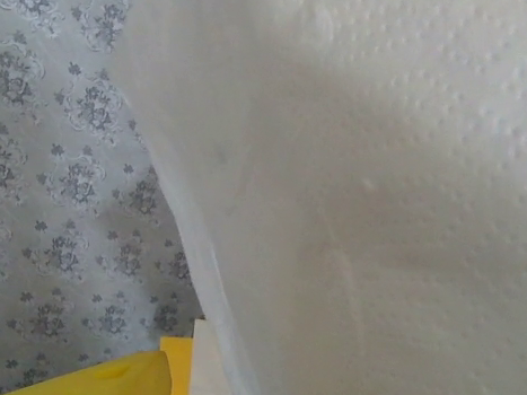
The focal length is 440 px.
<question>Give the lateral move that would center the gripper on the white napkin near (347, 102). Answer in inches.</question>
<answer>0.3 inches to the right</answer>
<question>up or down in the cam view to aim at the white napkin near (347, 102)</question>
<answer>up</answer>
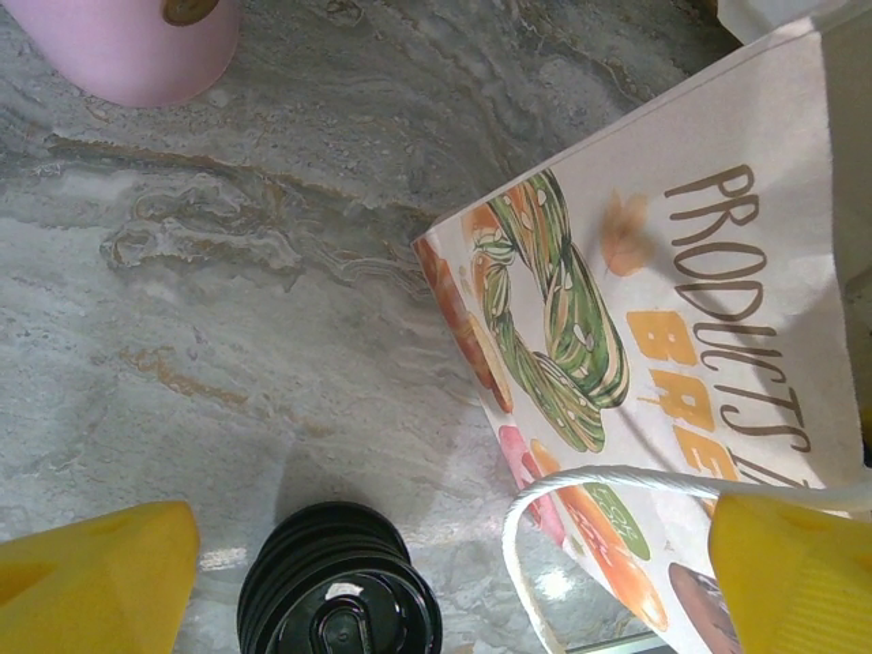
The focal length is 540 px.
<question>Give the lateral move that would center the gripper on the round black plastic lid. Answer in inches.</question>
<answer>2.2 inches to the left</answer>
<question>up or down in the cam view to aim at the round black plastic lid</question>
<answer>down</answer>
